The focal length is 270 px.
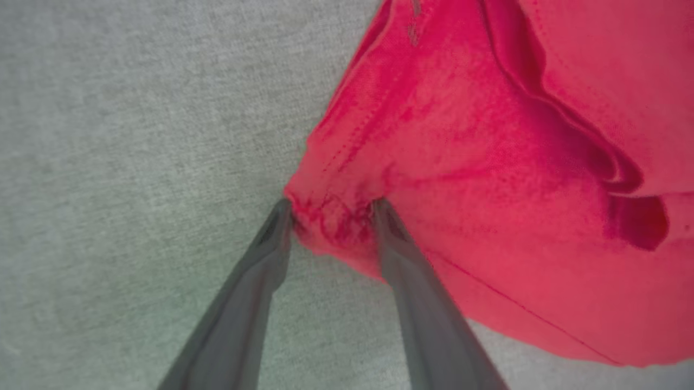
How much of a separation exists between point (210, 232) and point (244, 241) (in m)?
0.012

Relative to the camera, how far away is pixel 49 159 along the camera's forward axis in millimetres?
84

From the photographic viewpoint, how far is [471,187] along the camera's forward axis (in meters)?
0.105

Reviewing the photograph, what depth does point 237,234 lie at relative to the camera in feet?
0.308

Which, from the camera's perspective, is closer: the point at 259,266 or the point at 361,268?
the point at 259,266

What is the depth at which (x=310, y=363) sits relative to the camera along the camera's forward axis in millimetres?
104

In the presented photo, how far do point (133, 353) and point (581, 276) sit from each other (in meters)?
0.190

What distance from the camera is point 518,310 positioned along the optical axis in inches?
4.57

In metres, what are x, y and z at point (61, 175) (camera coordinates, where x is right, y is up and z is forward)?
(-0.096, 0.004, 0.085)

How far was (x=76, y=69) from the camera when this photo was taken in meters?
0.083

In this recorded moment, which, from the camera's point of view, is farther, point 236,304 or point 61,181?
point 61,181

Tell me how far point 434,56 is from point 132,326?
148 millimetres

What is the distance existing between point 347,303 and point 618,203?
0.127 metres

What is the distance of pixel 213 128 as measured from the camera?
8.9cm

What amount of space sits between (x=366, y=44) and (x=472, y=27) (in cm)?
4.0

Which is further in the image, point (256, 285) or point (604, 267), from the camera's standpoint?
point (604, 267)

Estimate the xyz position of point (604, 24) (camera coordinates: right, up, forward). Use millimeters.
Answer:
(106, 67, 102)

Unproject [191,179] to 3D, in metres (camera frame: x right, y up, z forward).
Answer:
(-0.053, 0.003, 0.090)

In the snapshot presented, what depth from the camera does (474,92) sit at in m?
0.101

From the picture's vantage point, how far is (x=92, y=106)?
0.277 feet

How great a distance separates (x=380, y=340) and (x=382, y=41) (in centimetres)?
11.2

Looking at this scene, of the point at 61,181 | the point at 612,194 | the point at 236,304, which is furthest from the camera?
the point at 612,194

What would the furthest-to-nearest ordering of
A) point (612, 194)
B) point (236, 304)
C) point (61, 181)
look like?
point (612, 194) > point (61, 181) > point (236, 304)
